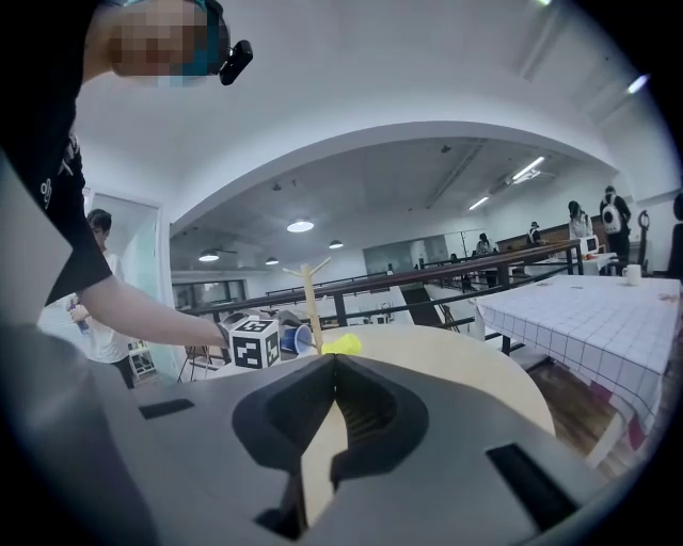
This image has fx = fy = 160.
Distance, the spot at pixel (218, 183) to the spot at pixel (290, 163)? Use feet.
2.6
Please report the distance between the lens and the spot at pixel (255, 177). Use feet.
4.3
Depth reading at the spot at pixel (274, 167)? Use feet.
4.1
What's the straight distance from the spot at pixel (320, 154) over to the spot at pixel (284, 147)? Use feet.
1.0
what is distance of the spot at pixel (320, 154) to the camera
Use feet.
3.9
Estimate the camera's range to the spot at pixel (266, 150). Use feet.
3.8
